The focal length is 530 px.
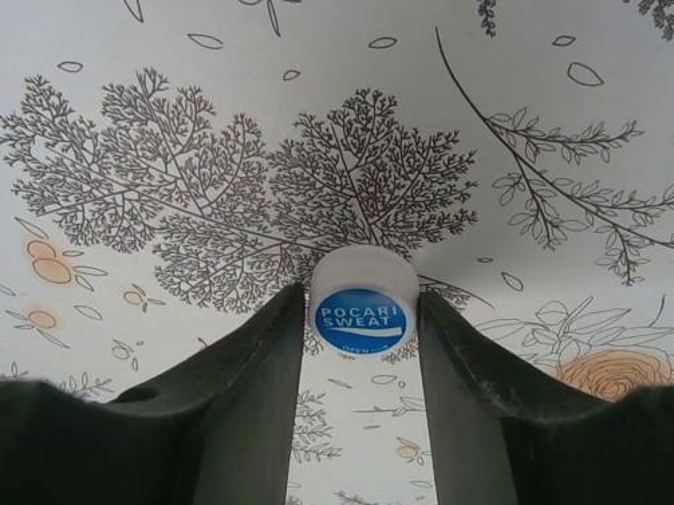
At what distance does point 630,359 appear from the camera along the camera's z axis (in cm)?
16.0

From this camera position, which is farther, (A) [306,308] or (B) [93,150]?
(A) [306,308]

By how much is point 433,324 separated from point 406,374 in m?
0.064

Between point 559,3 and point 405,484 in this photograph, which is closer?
point 559,3

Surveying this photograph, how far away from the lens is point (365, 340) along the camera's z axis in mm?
142

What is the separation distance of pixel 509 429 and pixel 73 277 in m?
0.147

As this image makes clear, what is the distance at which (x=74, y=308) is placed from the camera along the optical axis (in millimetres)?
172

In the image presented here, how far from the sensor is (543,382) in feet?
0.266

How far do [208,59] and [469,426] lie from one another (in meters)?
0.092

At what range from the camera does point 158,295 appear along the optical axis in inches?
6.45

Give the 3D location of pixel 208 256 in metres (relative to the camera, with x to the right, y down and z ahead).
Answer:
(-0.036, 0.001, 0.152)

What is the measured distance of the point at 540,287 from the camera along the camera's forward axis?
0.478ft

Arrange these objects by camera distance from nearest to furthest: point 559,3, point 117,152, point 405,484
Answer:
point 559,3 → point 117,152 → point 405,484

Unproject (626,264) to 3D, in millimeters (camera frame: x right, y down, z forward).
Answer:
(78, 3, 138)

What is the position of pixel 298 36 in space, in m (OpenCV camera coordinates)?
(-0.008, -0.046, 0.111)

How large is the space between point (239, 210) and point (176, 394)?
72mm

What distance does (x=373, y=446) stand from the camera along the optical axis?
20.3cm

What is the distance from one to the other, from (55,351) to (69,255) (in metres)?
0.048

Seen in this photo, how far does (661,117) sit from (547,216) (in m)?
0.034

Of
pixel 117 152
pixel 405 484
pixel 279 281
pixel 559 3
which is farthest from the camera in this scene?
pixel 405 484

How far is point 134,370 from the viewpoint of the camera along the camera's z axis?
0.189m

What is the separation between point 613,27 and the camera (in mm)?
102

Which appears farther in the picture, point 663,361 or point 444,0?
point 663,361
